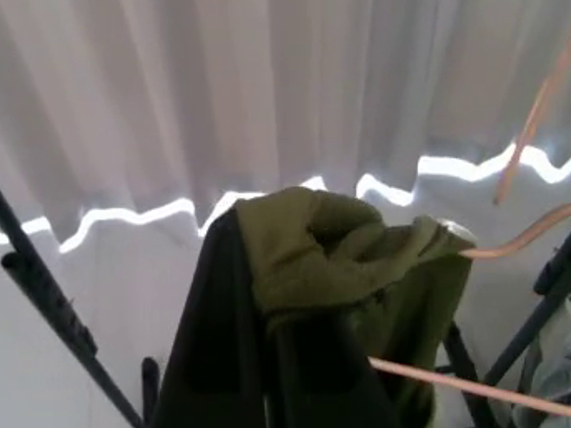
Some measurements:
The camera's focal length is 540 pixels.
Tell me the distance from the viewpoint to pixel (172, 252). Roughly 4.9 feet from the viewpoint.
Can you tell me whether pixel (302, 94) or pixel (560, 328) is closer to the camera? Pixel (560, 328) is closer.
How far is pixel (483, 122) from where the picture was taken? Somewhere near 5.1 feet.
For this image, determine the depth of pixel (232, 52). About 4.1 feet from the camera.
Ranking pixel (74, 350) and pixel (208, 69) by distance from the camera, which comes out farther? pixel (208, 69)
